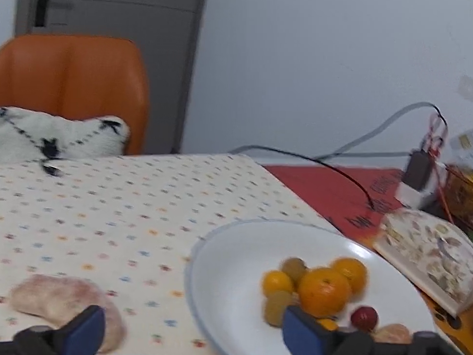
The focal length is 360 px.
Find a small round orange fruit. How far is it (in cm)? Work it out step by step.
Location: (276, 281)
Edges: (261, 284), (291, 279)
Apparent size = √((291 − 261)² + (284 − 279)²) = 30 px
Physical size ≈ 2.5 cm
Distance from the camera = focal length × physical size / apparent size = 360 × 2.5 / 30 = 30.0 cm
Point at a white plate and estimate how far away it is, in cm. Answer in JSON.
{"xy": [227, 266], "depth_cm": 29.8}
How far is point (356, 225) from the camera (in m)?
0.468
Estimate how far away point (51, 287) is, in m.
0.249
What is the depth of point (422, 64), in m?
0.708
